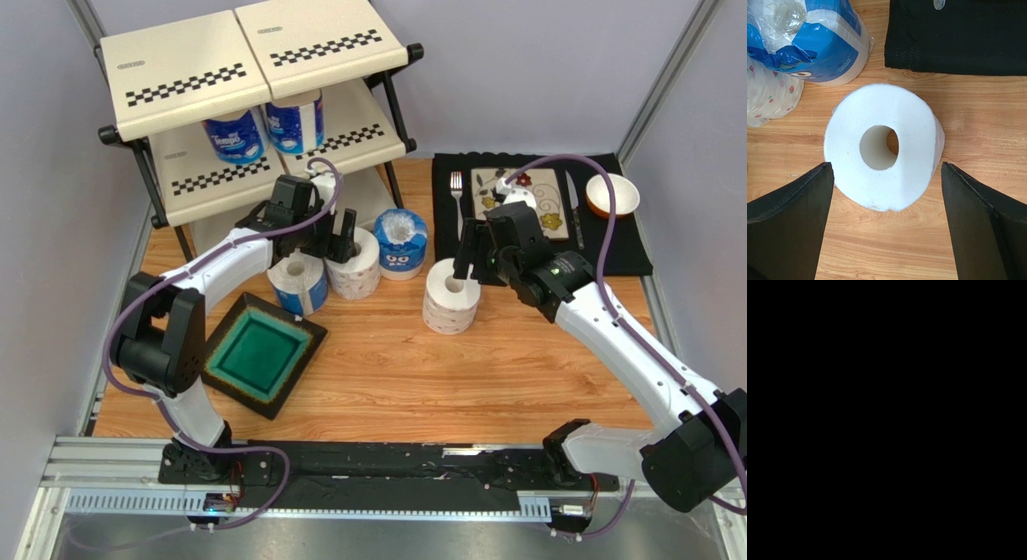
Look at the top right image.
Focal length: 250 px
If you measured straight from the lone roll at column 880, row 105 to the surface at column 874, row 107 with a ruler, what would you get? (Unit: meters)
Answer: Around 0.006 m
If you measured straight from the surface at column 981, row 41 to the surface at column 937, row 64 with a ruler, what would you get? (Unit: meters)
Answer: Around 0.056 m
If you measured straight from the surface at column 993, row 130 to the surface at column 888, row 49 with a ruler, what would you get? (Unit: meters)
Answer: Around 0.162 m
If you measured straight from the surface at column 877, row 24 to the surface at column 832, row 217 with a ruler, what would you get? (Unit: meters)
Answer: Around 0.275 m
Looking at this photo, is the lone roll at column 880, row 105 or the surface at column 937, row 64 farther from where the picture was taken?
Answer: The surface at column 937, row 64
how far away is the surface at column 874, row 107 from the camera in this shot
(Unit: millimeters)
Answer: Around 220 mm
